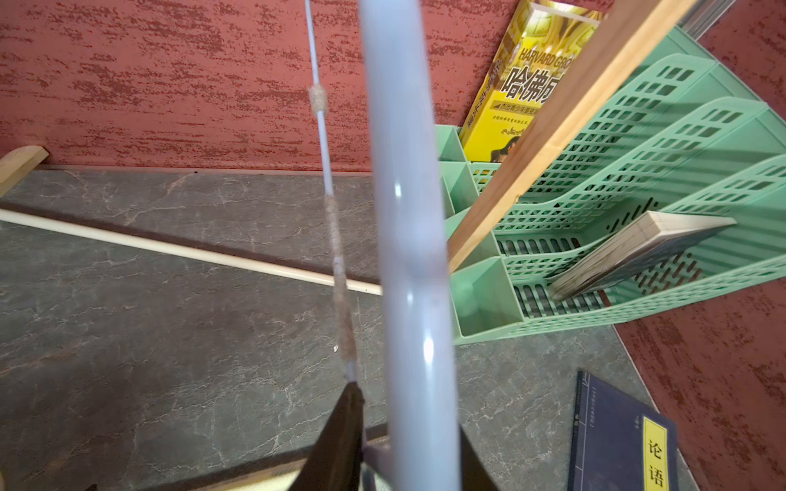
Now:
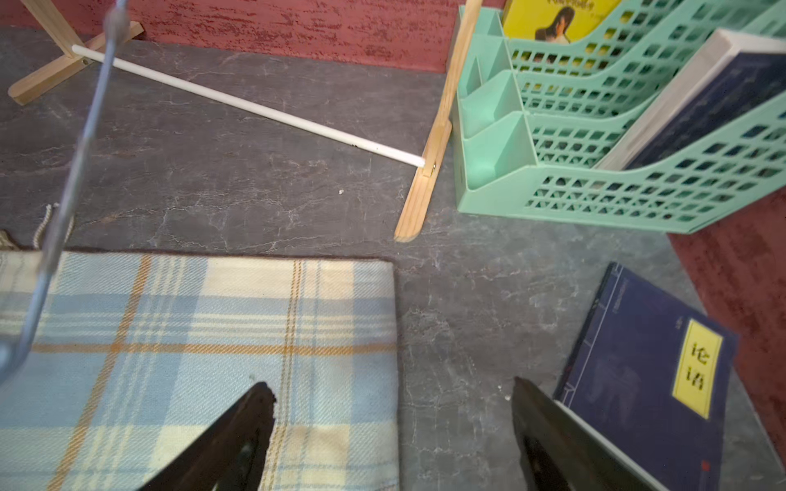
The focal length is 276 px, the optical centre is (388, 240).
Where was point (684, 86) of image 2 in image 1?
[627, 246]
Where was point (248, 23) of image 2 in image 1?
[193, 143]
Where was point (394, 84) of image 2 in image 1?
[364, 196]
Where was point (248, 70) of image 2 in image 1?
[201, 200]
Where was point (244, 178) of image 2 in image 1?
[225, 355]
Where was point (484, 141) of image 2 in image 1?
[466, 274]
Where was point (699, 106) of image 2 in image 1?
[637, 258]
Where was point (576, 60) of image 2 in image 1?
hidden
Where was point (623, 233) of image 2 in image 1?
[582, 334]
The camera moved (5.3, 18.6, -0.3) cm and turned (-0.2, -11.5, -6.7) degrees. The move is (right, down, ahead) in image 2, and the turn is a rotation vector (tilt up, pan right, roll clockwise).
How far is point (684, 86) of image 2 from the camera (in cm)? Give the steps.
Match in image 1: (627, 246)
Lens distortion: small, but non-square pixels can throw off triangulation
Depth by eye: about 27.3 cm
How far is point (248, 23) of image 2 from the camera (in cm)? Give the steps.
Match in image 1: (193, 143)
Lens distortion: small, but non-square pixels can throw off triangulation
Depth by eye: about 49.2 cm
